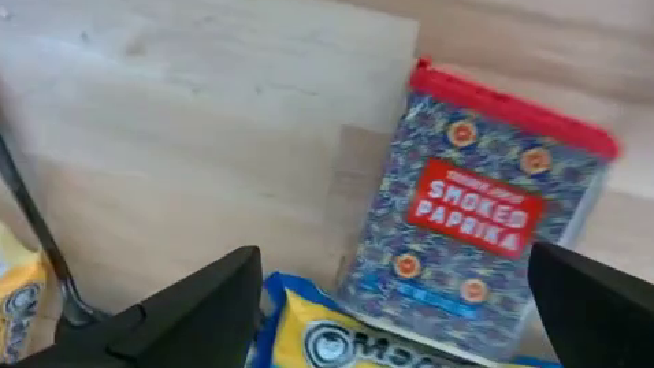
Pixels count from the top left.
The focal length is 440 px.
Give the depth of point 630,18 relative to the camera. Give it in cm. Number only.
15.0

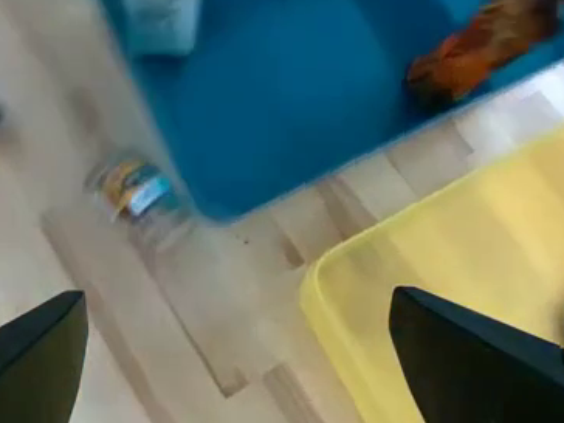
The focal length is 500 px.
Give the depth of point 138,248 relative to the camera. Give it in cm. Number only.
30.4

